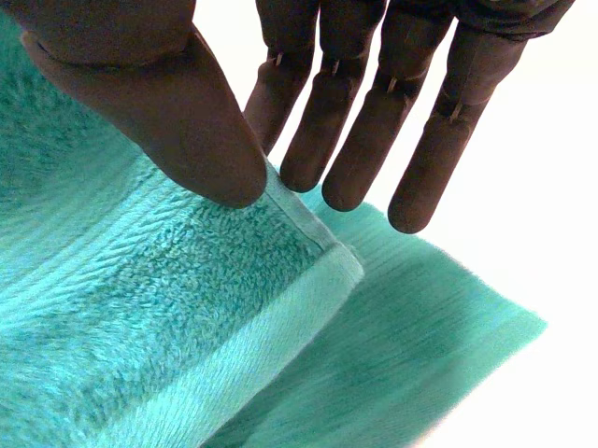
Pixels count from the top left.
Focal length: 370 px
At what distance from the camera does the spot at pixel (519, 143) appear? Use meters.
0.367 m
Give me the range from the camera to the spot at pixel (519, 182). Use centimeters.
29.1 cm
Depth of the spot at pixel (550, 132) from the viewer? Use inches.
15.7 in
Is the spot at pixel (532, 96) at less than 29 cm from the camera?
nope
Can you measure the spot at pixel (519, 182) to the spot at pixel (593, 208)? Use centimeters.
5.1 cm
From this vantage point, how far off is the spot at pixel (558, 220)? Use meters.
0.249 m
